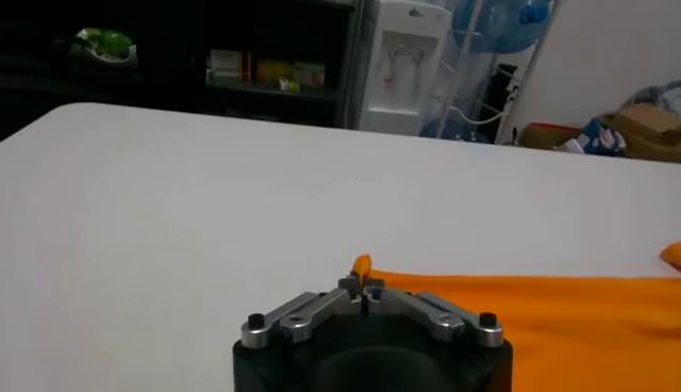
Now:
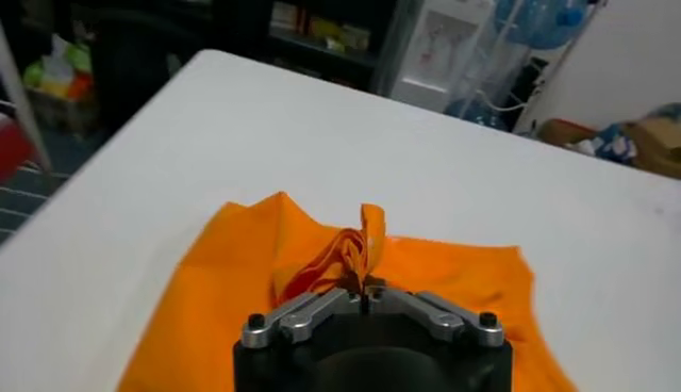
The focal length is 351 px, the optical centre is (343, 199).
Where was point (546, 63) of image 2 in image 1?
[515, 68]
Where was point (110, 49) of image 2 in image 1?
out of view
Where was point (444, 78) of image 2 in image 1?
[412, 100]
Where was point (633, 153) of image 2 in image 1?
[623, 144]
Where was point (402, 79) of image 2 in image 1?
[368, 108]
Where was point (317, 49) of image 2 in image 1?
[269, 92]
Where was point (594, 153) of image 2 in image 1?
[583, 151]
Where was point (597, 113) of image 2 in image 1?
[575, 110]
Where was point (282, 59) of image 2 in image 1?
[235, 109]
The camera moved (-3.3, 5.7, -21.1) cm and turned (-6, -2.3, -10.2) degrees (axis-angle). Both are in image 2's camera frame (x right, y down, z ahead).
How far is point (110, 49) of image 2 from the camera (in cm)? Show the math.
Same point in image 1: out of view, so can't triangulate
Depth by eye ~ 97.2 cm
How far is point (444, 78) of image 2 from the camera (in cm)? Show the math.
Same point in image 1: (412, 100)
Lens distortion: small
With the camera's turn undone = (412, 100) rotated by (6, 2.3, 10.2) degrees = (450, 74)
Shift in x = 450 - 444 = 6 px, too small to triangulate
Depth by eye ~ 168.7 cm
